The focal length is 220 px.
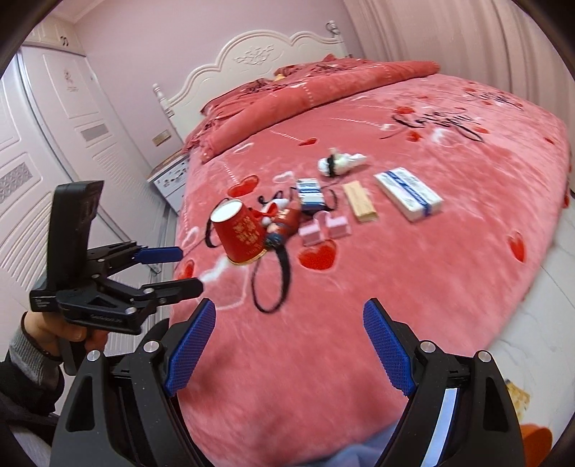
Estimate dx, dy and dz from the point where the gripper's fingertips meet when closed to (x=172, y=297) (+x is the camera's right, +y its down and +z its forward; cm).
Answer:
(-8.9, 0.5, 2.3)

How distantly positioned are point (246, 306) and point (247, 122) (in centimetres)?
80.1

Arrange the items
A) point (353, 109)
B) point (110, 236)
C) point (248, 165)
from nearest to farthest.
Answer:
point (248, 165)
point (353, 109)
point (110, 236)

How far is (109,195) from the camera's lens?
0.960 meters

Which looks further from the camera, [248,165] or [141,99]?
[141,99]

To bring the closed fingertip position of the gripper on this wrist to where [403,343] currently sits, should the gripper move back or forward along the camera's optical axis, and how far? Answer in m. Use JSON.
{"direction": "back", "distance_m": 0.054}

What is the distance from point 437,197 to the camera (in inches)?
9.65

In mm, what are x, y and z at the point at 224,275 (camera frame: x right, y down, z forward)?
(-93, 48, 324)

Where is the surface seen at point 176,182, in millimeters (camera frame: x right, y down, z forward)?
(-885, -499, 1596)

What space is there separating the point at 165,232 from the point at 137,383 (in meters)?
1.699

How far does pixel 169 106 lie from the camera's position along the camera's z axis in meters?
1.472

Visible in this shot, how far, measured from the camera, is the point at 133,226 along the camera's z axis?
111.3 cm

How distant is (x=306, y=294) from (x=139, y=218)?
1.410m

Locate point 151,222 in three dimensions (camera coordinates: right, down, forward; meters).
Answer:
(-0.958, -0.150, 1.361)

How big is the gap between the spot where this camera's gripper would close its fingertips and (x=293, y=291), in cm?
13.5

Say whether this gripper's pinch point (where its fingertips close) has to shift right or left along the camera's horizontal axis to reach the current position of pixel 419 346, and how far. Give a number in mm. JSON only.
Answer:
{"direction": "right", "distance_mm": 51}

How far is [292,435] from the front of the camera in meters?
0.162

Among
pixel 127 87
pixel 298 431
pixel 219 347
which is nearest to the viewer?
pixel 298 431

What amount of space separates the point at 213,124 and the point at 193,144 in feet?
1.028

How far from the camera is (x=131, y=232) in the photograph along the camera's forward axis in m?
1.071

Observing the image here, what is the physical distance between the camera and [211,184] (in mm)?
613

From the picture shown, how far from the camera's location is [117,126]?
1.290m

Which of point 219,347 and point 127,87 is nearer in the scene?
point 219,347

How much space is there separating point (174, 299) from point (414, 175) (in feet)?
1.276

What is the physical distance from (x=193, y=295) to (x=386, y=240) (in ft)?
0.748

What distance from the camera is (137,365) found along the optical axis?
0.060 metres

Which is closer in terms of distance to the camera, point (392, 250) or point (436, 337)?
point (436, 337)
